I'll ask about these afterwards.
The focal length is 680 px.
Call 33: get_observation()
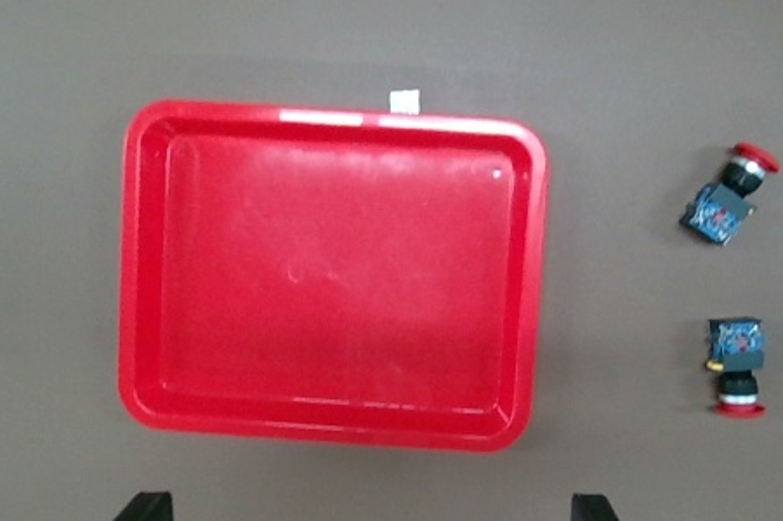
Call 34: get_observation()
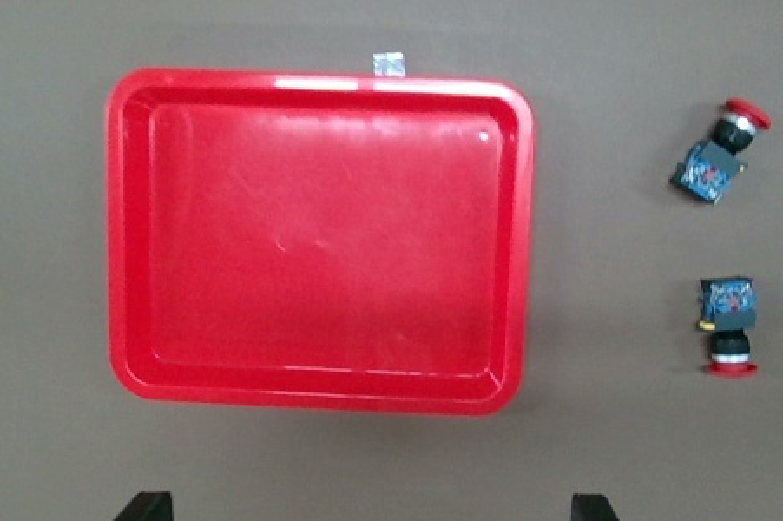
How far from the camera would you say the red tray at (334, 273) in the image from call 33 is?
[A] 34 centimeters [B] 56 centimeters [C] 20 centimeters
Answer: B
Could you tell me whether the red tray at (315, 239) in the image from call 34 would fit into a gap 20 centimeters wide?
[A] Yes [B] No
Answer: B
